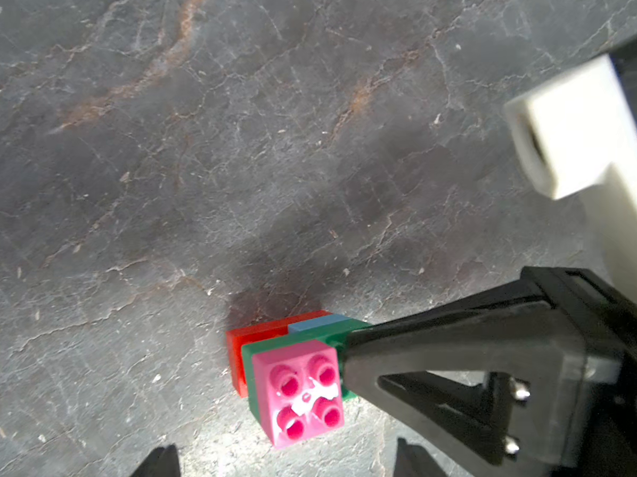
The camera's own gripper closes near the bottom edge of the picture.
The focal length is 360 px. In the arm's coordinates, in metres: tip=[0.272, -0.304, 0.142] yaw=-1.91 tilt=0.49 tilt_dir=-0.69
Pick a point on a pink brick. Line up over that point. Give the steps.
Pink brick: at (295, 370)
Going straight down, the gripper lands at: (257, 395)
Gap right in the image ≈ 0.015 m
Gap up in the image ≈ 0.011 m
Image right, in the arm's axes = (cos(yaw), sin(yaw)) = (cos(-1.91), sin(-1.91)) = (-0.333, -0.943)
Image up, in the arm's axes = (-sin(yaw), cos(yaw)) = (0.943, -0.333)
Move = gap right · image right + gap up · image up = 0.015 · (-0.333, -0.943) + 0.011 · (0.943, -0.333) = (0.005, -0.018) m
Target = tip + move = (0.272, -0.304) + (0.005, -0.018) = (0.277, -0.322) m
Length of the move = √(0.005² + (-0.018)²) = 0.019 m
Lined up before moving (within 0.02 m)? 0.019 < 0.02, so yes
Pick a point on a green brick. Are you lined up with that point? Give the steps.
Green brick: at (331, 333)
Going straight down, the gripper lands at: (257, 395)
Gap right in the image ≈ 0.037 m
Gap up in the image ≈ 0.021 m
Image right, in the arm's axes = (cos(yaw), sin(yaw)) = (cos(-1.91), sin(-1.91)) = (-0.333, -0.943)
Image up, in the arm's axes = (-sin(yaw), cos(yaw)) = (0.943, -0.333)
Move = gap right · image right + gap up · image up = 0.037 · (-0.333, -0.943) + 0.021 · (0.943, -0.333) = (0.007, -0.042) m
Target = tip + move = (0.272, -0.304) + (0.007, -0.042) = (0.279, -0.346) m
Length of the move = √(0.007² + (-0.042)²) = 0.043 m
Lined up (within 0.02 m)? 0.043 ≥ 0.02, so no
